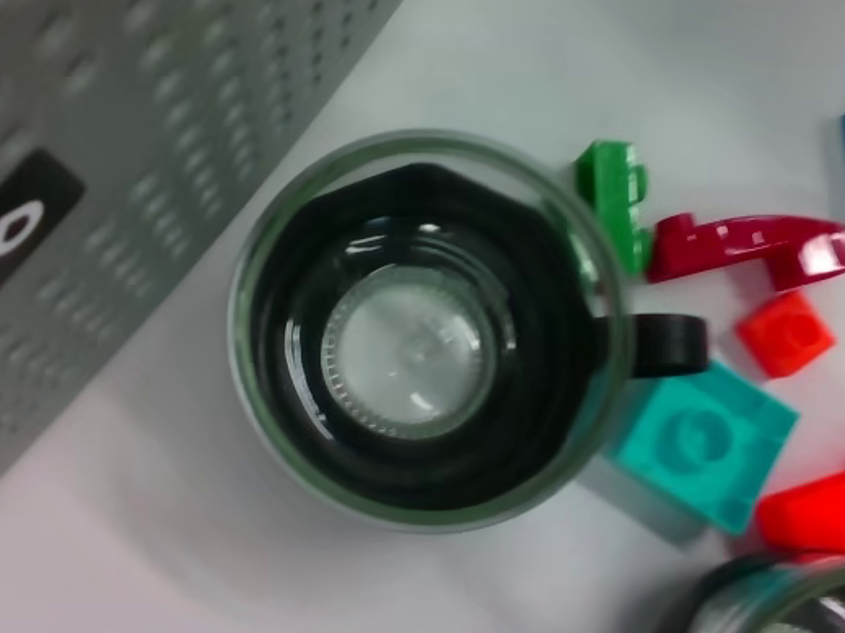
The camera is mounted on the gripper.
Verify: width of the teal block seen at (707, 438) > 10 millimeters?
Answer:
yep
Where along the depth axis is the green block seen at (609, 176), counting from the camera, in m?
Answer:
around 0.229 meters
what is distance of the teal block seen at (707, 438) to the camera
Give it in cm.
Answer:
around 22.4 centimeters
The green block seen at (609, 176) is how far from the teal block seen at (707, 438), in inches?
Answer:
around 2.5 inches
